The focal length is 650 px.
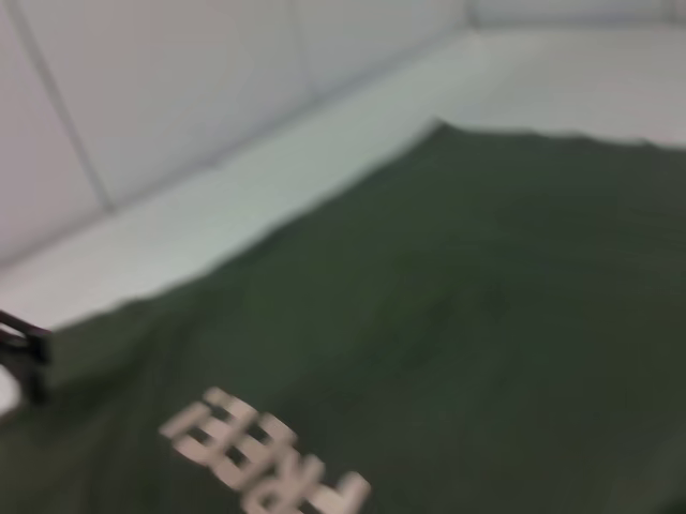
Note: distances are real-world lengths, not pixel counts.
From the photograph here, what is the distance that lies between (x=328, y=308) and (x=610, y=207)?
263 mm

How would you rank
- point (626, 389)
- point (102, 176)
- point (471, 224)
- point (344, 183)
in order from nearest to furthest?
point (626, 389), point (471, 224), point (344, 183), point (102, 176)

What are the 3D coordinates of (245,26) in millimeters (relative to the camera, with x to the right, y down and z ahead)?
(-156, -355, 990)

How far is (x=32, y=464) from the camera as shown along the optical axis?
0.481m

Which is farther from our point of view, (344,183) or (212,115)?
(212,115)

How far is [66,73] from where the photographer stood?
0.846m

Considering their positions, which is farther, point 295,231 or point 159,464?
point 295,231

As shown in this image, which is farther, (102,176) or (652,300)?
(102,176)

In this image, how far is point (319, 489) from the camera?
38.9 centimetres

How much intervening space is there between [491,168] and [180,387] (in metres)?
0.397

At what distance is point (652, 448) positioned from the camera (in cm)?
35.3

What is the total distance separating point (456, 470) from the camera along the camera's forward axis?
0.372 m

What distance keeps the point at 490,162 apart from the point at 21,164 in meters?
0.589

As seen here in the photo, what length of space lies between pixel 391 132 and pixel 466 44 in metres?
0.380

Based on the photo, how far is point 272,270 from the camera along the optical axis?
637 millimetres

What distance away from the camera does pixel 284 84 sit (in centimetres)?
106.0

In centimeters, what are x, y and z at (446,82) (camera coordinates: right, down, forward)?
(15.0, -27.4, 100.6)

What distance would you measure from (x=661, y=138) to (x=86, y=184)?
0.718 metres

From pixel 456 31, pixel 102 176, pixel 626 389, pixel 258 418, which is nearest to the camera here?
pixel 626 389

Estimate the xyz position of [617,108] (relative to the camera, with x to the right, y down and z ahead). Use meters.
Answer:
(0.309, -0.174, 0.753)

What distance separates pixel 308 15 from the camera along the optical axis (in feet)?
3.468

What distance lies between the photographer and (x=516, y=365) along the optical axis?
0.433m

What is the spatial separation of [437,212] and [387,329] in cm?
18.7
